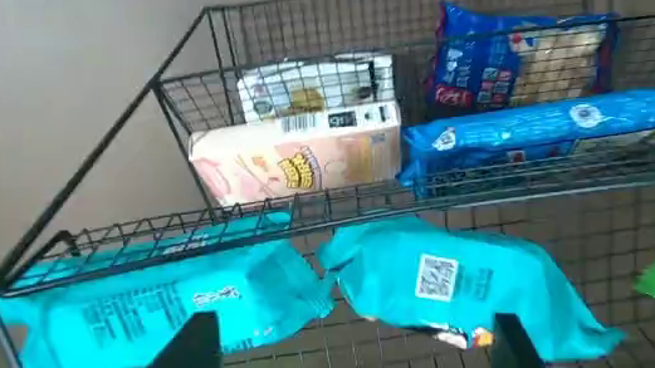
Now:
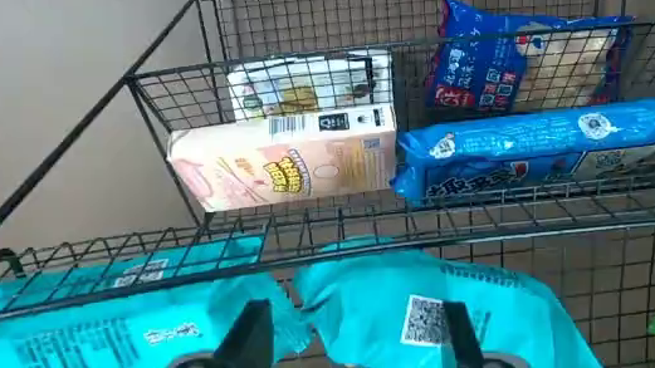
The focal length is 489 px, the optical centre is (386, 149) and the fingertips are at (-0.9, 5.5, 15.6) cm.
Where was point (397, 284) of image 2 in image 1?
[411, 246]
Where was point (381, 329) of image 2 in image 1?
[398, 285]
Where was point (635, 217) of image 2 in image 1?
[617, 180]
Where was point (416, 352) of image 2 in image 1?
[429, 304]
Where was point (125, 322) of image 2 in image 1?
[175, 286]
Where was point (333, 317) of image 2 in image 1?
[356, 275]
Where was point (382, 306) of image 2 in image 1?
[398, 264]
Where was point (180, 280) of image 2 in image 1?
[225, 245]
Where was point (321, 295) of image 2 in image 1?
[345, 257]
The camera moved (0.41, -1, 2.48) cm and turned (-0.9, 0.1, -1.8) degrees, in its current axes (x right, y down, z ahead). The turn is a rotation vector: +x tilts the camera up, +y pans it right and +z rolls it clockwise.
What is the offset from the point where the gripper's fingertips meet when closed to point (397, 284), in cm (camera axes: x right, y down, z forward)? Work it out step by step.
In image 1: (411, 246)
Lens distortion: small
Corrected for the turn = (411, 246) rotated by (0.9, -0.1, 1.8) degrees = (407, 239)
Shift in y = 239 − 284 = -45 px
Pixels from centre = 239 − 149 = 90 px
Depth = (focal length × move down − pixels from centre × move ahead) / shift = (489 × (-1) − 90 × 2.48) / (-45) = (-489 − 223.2) / (-45) = -712.2 / (-45) = 15.8 cm
Right of the camera = (x − centre x) × depth / focal length = (397 − 386) × 15.8 / 489 = 0.4 cm
Down from the camera = (y − centre y) × depth / focal length = (284 − 149) × 15.8 / 489 = 4.4 cm
From the fingertips = (right, down, depth) − fingertips = (0.4, 4.4, 15.8) − (-0.9, 5.5, 15.6) = (1.3, -1.1, 0.2) cm
If I closed now, would that point be between the fingertips? maybe
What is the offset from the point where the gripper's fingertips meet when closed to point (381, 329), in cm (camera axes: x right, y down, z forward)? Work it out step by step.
In image 1: (398, 285)
Lens distortion: small
Corrected for the turn = (398, 285) rotated by (0.9, -0.1, 1.8) degrees = (393, 277)
Shift in y = 277 − 329 = -52 px
Pixels from centre = 277 − 149 = 128 px
Depth = (focal length × move down − pixels from centre × move ahead) / shift = (489 × (-1) − 128 × 2.48) / (-52) = (-489 − 317.44) / (-52) = -806.44 / (-52) = 15.5 cm
Right of the camera = (x − centre x) × depth / focal length = (381 − 386) × 15.5 / 489 = -0.2 cm
Down from the camera = (y − centre y) × depth / focal length = (329 − 149) × 15.5 / 489 = 5.7 cm
From the fingertips = (right, down, depth) − fingertips = (-0.2, 5.7, 15.5) − (-0.9, 5.5, 15.6) = (0.7, 0.2, -0.1) cm
If I closed now, would that point be between the fingertips? yes
